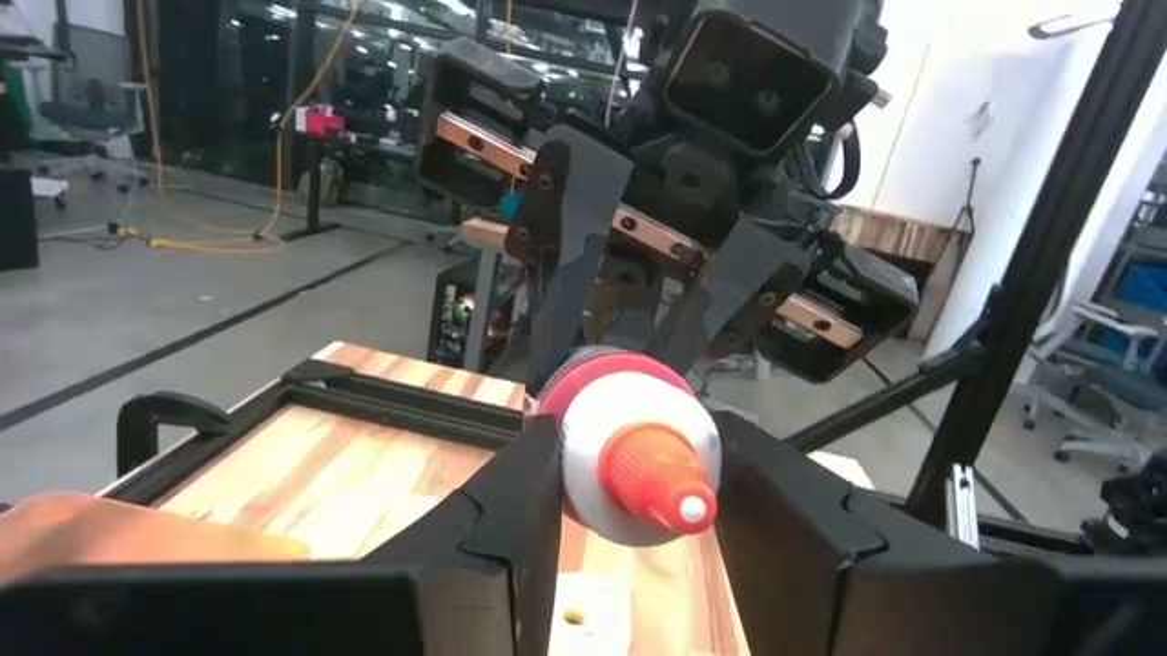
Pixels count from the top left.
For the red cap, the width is 0.013 m.
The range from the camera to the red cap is 0.083 m.
